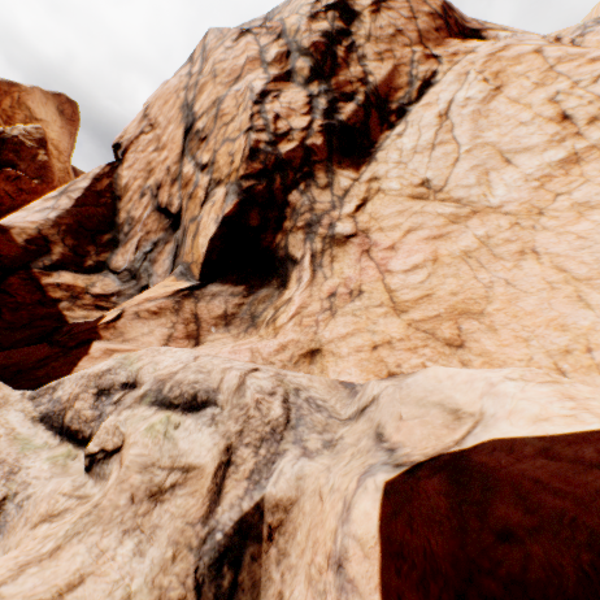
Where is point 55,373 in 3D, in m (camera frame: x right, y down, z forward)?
(-5.66, 1.70, 9.30)

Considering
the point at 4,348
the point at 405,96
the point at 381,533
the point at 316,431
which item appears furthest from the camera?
the point at 405,96

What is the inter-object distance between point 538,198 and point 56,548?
13.0 m

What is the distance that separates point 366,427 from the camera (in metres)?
3.34

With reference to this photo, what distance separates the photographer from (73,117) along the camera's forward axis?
63.6 meters

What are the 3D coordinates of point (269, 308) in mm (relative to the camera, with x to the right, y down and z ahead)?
(-989, 274, 13175)

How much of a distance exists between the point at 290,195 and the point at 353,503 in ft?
41.9

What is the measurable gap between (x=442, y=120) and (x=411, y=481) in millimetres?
15633

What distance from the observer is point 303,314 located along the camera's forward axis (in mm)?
11005

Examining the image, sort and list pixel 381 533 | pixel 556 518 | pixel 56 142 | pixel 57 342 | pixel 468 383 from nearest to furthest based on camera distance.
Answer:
pixel 556 518 < pixel 381 533 < pixel 468 383 < pixel 57 342 < pixel 56 142

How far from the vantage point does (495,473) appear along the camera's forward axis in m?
1.79

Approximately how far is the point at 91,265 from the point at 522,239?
1668 cm

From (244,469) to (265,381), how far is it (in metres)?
0.94

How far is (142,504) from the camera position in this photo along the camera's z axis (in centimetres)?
353

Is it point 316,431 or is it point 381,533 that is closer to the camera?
point 381,533

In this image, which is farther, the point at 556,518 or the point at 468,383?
the point at 468,383

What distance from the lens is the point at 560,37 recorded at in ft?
61.3

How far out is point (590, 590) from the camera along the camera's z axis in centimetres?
118

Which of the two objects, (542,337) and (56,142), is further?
(56,142)

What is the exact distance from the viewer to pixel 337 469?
2.93m

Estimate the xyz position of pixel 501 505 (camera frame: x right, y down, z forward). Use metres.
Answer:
(0.75, 0.76, 1.57)

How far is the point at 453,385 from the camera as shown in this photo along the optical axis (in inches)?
115

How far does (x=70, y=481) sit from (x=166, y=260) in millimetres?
12947
